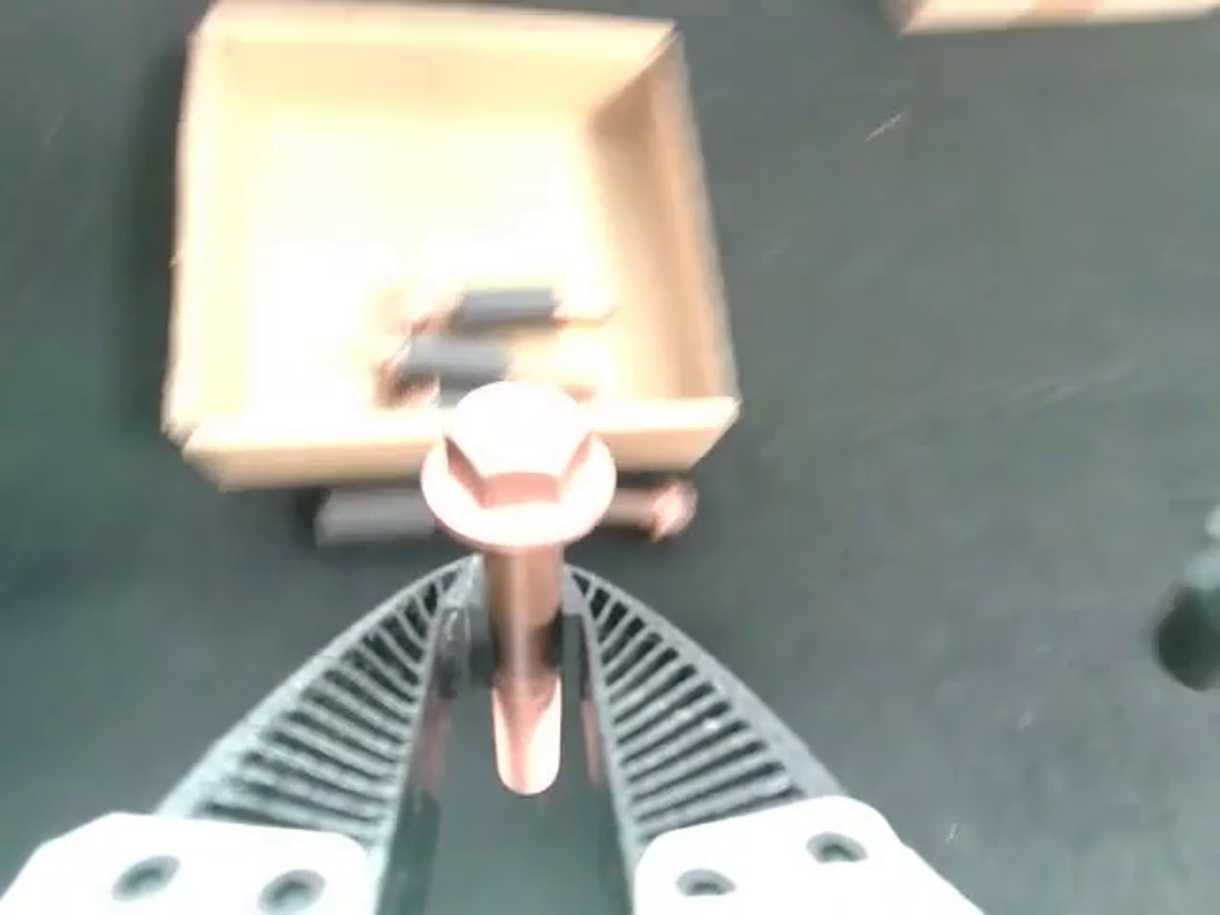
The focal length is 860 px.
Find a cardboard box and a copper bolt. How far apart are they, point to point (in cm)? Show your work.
Cardboard box: pixel (363, 143), depth ≈ 31.7 cm
Copper bolt: pixel (519, 477), depth ≈ 9.8 cm
Difference in the image plane ≈ 14.2 cm
Depth difference = 31.7 - 9.8 = 21.9 cm
Total distance = √(difference in the image plane² + depth difference²) = √(14.2² + 21.9²) = 26.1 cm
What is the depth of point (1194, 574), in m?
0.284
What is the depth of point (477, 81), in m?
0.306
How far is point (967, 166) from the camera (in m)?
0.347
